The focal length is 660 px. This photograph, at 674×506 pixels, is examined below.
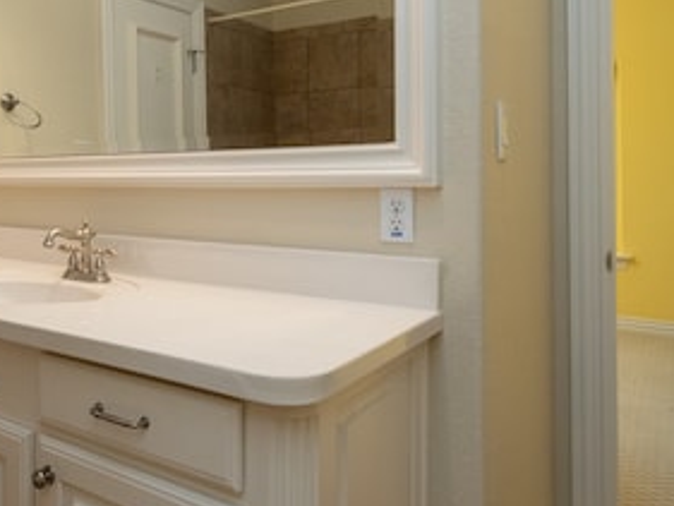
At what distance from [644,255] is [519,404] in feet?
12.6

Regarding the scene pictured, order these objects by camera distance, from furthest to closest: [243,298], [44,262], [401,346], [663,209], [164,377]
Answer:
[663,209] → [44,262] → [243,298] → [401,346] → [164,377]

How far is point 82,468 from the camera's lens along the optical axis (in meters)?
1.03

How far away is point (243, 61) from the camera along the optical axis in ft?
4.96

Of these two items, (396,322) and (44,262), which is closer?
(396,322)

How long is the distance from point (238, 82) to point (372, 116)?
0.36 meters

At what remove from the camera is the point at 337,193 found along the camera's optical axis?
4.58ft

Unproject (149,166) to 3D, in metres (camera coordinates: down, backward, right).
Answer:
(-0.22, -1.61, -0.48)

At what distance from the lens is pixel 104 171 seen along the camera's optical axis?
1.68m

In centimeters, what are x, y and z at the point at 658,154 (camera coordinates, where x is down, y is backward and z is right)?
(-69, -498, 207)

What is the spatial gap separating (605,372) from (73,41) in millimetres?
1722

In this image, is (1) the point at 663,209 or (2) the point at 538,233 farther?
(1) the point at 663,209

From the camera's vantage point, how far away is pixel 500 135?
1.40 meters

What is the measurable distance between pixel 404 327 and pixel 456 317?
18cm

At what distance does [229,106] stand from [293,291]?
469mm

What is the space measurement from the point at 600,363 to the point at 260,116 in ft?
3.78

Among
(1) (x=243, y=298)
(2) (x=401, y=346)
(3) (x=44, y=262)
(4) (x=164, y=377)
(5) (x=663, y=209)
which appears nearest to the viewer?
(4) (x=164, y=377)

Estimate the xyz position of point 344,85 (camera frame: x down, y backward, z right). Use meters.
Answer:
(-0.35, -1.39, 0.01)

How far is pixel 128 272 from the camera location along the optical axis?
5.39 feet

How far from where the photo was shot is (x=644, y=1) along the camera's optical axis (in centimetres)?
489

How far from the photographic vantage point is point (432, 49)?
1.27m

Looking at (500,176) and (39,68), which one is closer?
(500,176)

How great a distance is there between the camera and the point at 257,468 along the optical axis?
894 millimetres
